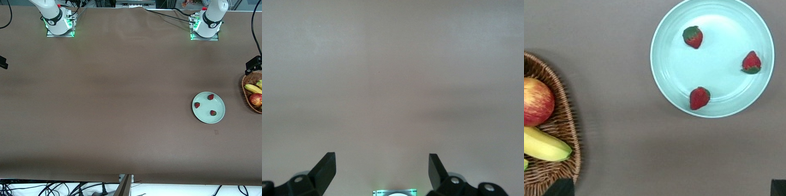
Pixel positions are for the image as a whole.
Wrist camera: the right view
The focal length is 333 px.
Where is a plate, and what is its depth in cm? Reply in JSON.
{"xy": [674, 76], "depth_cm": 54.5}
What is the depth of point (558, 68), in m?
0.553
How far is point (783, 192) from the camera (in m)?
0.133
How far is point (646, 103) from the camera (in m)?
0.559
